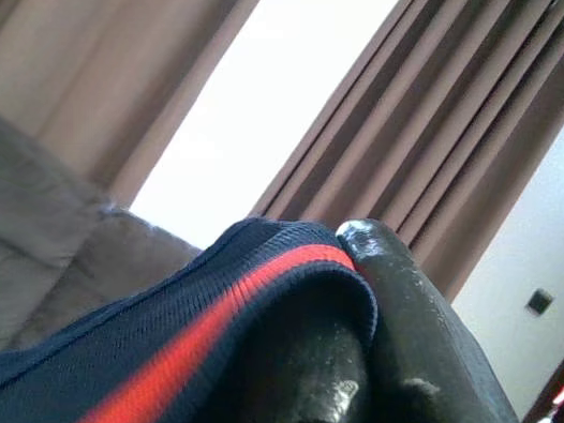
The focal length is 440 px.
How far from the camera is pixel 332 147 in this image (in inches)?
44.72

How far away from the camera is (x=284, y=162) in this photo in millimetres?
1125

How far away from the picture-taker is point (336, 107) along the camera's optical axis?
3.687 feet

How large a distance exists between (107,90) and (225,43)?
29.4cm

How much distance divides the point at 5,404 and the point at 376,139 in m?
1.135

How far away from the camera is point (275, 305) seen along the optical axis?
6.2 centimetres

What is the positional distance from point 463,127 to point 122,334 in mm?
1217

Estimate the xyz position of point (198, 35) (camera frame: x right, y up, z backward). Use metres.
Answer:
(-0.197, 0.417, -1.041)

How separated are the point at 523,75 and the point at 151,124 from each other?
99.1 cm

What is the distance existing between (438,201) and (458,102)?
275 mm

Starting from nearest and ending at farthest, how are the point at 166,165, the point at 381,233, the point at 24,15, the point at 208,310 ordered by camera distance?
the point at 208,310, the point at 381,233, the point at 24,15, the point at 166,165

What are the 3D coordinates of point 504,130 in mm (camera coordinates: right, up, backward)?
(588, 215, -1180)

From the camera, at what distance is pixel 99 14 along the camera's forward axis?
0.936 metres

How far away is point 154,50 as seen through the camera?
0.993m

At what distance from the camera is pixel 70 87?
3.087ft

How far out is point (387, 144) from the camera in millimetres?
1151

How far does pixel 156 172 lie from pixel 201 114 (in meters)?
0.184

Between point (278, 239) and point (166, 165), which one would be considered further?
point (166, 165)

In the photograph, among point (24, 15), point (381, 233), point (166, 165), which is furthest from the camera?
point (166, 165)

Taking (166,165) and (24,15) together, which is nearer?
(24,15)

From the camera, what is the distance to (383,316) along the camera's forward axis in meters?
0.064

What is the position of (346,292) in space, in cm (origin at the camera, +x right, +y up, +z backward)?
(0.9, -1.2, -6.3)
